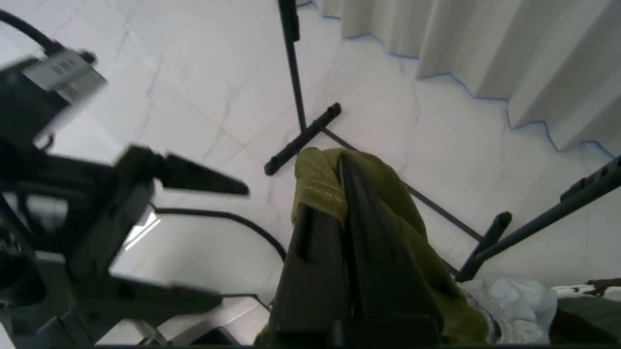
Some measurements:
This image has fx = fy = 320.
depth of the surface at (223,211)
The depth is 1099mm.
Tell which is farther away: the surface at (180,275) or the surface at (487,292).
The surface at (180,275) is deeper.
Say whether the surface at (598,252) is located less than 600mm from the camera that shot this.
no
